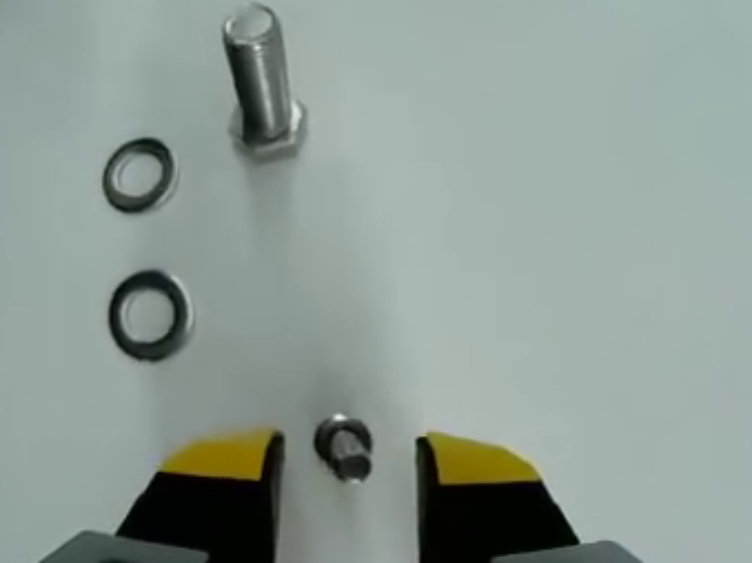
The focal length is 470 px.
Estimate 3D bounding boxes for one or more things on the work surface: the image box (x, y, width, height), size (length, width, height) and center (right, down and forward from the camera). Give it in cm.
large silver bolt: [315, 414, 58, 69]; [2.2, 1.9, 1.8]; [-1.0, 5.8, 15.8] cm
large silver bolt: [222, 2, 84, 160]; [3.1, 2.3, 6.7]; [-4.1, -6.8, 15.7] cm

